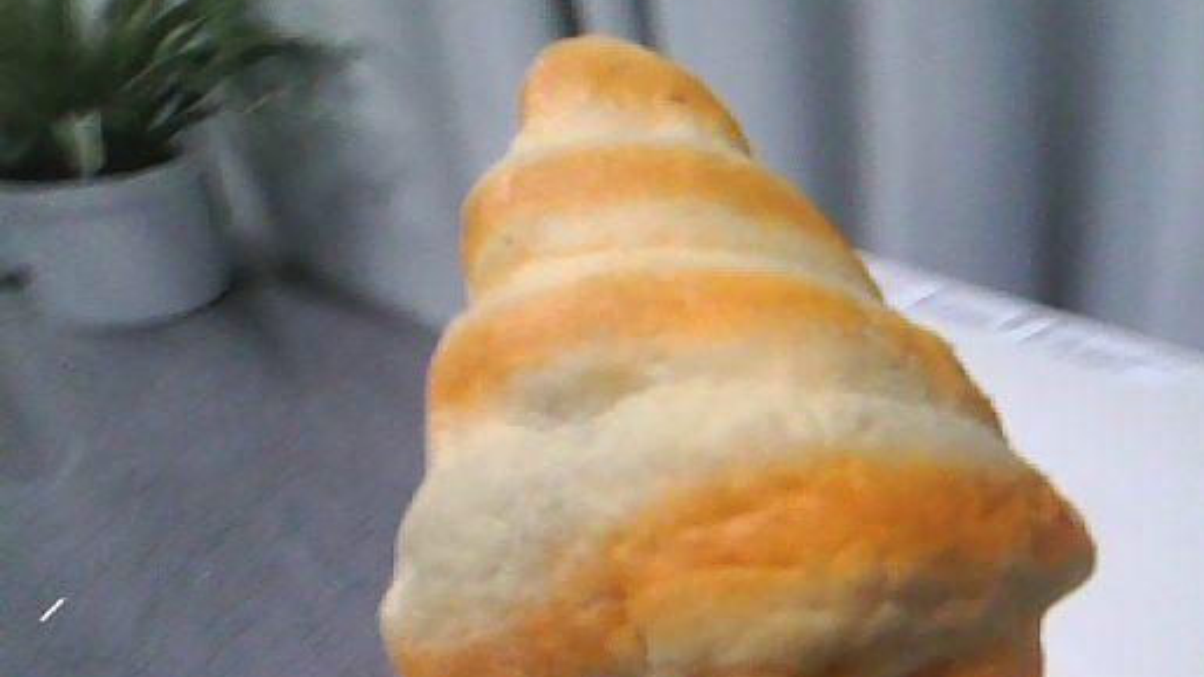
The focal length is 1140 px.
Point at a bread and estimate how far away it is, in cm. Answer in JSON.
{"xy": [703, 479], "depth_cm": 11.3}
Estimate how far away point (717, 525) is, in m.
0.11
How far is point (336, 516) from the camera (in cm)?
69.6
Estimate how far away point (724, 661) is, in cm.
10.7
